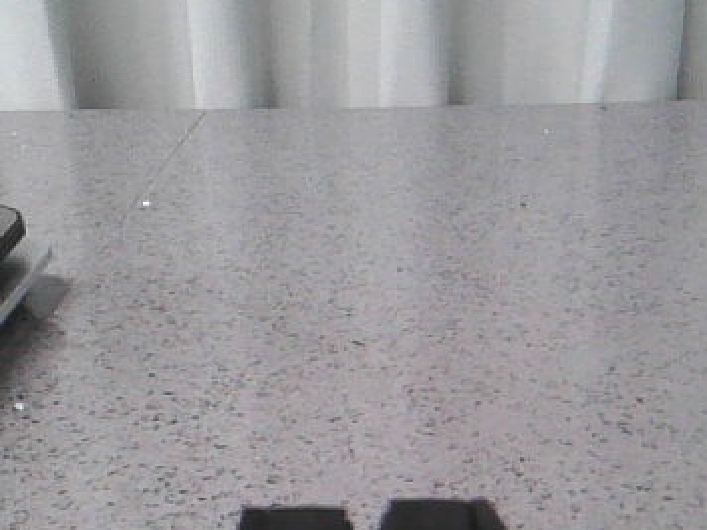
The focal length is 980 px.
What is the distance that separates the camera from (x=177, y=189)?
0.531 m

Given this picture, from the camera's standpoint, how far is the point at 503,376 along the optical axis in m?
0.333

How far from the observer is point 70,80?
69.9 centimetres

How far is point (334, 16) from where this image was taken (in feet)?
2.277

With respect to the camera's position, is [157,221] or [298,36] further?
[298,36]

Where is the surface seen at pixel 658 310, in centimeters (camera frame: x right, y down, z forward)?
(11.7, 1.8, 37.7)

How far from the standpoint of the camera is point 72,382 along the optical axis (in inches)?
13.24

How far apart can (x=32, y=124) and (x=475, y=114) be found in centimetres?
29.8

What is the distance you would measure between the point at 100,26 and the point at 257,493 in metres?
0.510

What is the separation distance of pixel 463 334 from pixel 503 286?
0.047 meters

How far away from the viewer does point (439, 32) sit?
681 mm

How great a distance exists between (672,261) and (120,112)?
1.371ft

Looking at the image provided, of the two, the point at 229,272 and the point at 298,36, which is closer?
the point at 229,272

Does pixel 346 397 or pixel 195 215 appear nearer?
pixel 346 397

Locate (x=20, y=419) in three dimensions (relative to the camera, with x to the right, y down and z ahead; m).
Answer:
(-0.107, 0.050, 0.313)

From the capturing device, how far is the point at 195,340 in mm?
363

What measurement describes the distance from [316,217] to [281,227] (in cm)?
2.1

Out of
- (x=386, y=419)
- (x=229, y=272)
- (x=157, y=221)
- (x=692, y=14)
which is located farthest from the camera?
(x=692, y=14)

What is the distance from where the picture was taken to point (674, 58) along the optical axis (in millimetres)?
686

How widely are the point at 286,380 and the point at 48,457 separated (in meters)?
0.083

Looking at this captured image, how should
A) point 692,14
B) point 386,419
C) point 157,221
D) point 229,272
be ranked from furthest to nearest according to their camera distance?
point 692,14 → point 157,221 → point 229,272 → point 386,419

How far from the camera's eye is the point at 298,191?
52.2 cm

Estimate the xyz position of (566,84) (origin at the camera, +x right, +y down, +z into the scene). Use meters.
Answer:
(0.150, -0.126, 0.696)
